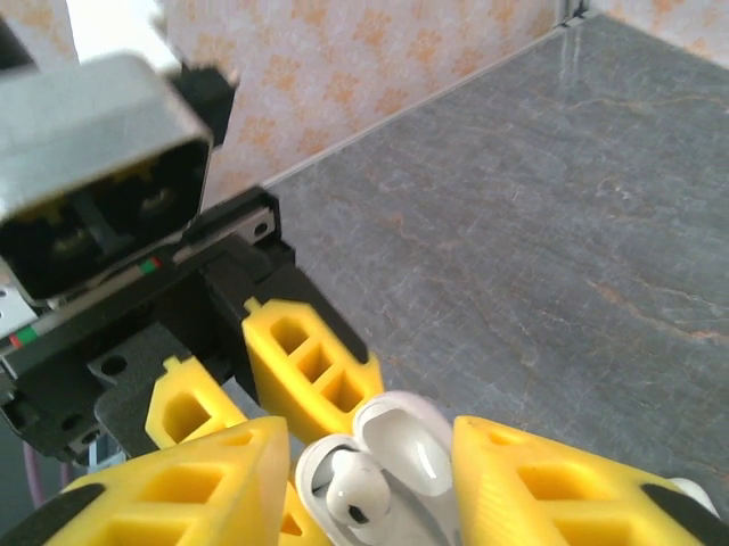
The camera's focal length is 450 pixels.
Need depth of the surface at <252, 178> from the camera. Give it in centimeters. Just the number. 71
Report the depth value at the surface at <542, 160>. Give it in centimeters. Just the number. 52
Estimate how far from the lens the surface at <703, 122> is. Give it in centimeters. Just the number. 49
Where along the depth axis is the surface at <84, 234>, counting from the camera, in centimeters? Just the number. 9
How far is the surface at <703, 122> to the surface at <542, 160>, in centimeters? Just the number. 17
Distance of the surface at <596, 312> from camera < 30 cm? Nope.
